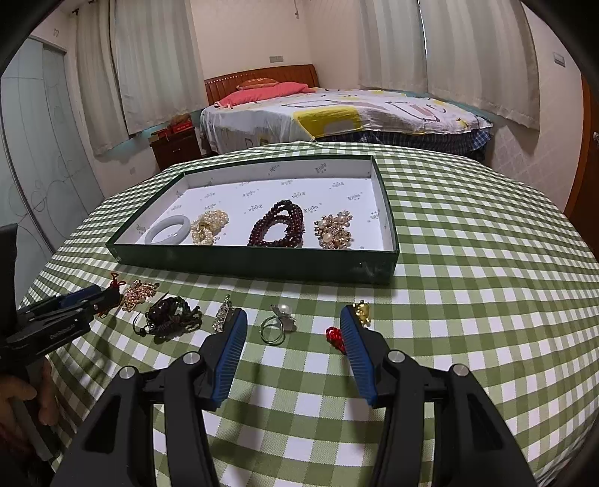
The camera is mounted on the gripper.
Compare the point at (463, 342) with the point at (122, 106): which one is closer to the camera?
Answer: The point at (463, 342)
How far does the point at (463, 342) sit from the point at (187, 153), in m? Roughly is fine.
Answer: 2.3 m
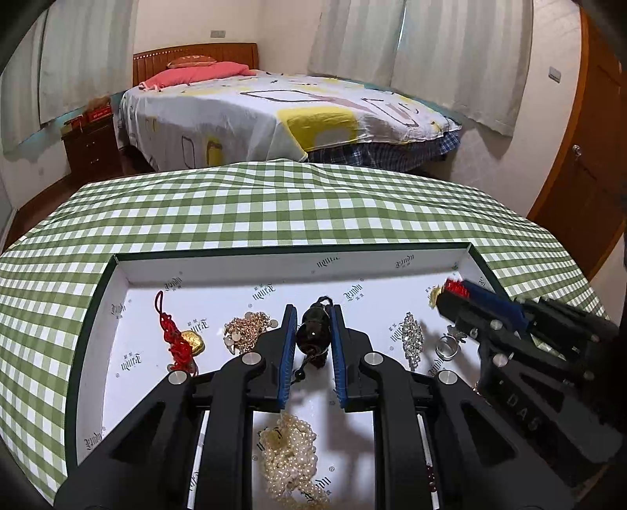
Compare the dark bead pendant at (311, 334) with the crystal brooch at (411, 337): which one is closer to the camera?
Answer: The dark bead pendant
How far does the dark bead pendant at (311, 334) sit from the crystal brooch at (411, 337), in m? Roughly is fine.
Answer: 0.1 m
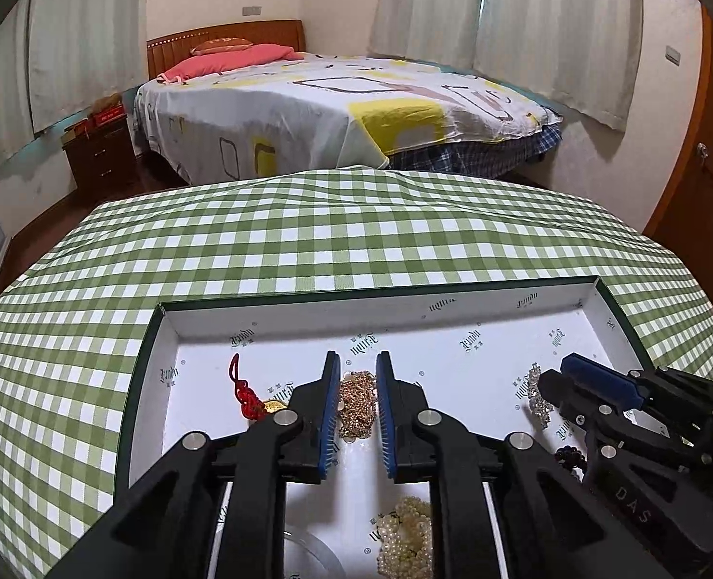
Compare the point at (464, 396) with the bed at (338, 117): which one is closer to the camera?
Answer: The point at (464, 396)
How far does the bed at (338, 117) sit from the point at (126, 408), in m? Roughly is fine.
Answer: 0.4 m
